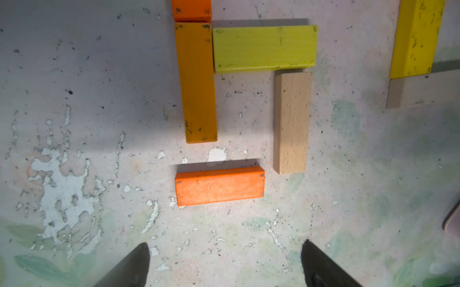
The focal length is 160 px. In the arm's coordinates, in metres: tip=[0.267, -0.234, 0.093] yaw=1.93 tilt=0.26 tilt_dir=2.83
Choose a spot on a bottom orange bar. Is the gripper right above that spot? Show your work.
Bottom orange bar: pixel (219, 185)
Going straight down, the gripper lands at: (213, 189)
Gap right in the picture ≈ 0.006 m
Gap up in the picture ≈ 0.003 m
Picture right, in the arm's axes = (cos(yaw), sin(yaw)) = (cos(1.93), sin(1.93)) = (-0.352, 0.936)
Picture up, in the arm's axes = (-sin(yaw), cos(yaw)) = (-0.936, -0.352)
Move = gap right × picture right + gap up × picture up = 0.006 × (-0.352, 0.936) + 0.003 × (-0.936, -0.352) = (-0.005, 0.005) m
New position = tip + move = (0.267, -0.234) + (-0.005, 0.005) = (0.262, -0.229) m
Distance to move = √((-0.005)² + 0.005²) = 0.007 m
Lined up (within 0.02 m)? 0.007 < 0.02, so yes
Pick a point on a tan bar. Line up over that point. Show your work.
Tan bar: pixel (291, 121)
Going straight down, the gripper lands at: (213, 189)
Gap right in the picture ≈ 0.075 m
Gap up in the picture ≈ 0.060 m
Picture right, in the arm's axes = (cos(yaw), sin(yaw)) = (cos(1.93), sin(1.93)) = (-0.352, 0.936)
Picture up, in the arm's axes = (-sin(yaw), cos(yaw)) = (-0.936, -0.352)
Move = gap right × picture right + gap up × picture up = 0.075 × (-0.352, 0.936) + 0.060 × (-0.936, -0.352) = (-0.083, 0.049) m
New position = tip + move = (0.267, -0.234) + (-0.083, 0.049) = (0.184, -0.185) m
Distance to move = √((-0.083)² + 0.049²) = 0.096 m
Already lined up (within 0.02 m)? 0.096 ≥ 0.02, so no
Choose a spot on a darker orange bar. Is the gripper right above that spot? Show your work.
Darker orange bar: pixel (198, 81)
Going straight down, the gripper lands at: (213, 189)
Gap right in the picture ≈ -0.010 m
Gap up in the picture ≈ 0.092 m
Picture right, in the arm's axes = (cos(yaw), sin(yaw)) = (cos(1.93), sin(1.93)) = (-0.352, 0.936)
Picture up, in the arm's axes = (-sin(yaw), cos(yaw)) = (-0.936, -0.352)
Move = gap right × picture right + gap up × picture up = -0.010 × (-0.352, 0.936) + 0.092 × (-0.936, -0.352) = (-0.083, -0.042) m
New position = tip + move = (0.267, -0.234) + (-0.083, -0.042) = (0.184, -0.276) m
Distance to move = √((-0.083)² + (-0.042)²) = 0.093 m
Lined up (within 0.02 m)? 0.093 ≥ 0.02, so no
